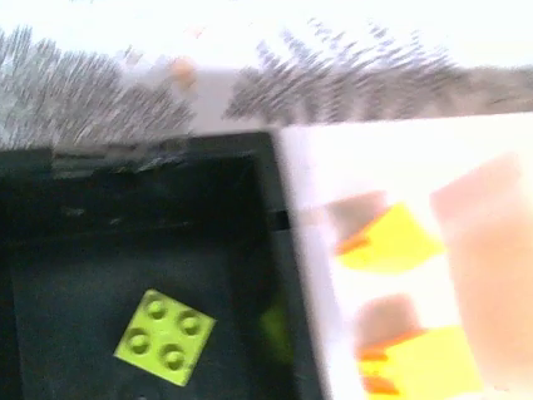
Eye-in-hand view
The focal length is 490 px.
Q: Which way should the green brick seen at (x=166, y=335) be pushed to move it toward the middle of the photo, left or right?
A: Right
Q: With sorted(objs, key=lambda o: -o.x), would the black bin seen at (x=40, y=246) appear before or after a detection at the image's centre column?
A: After
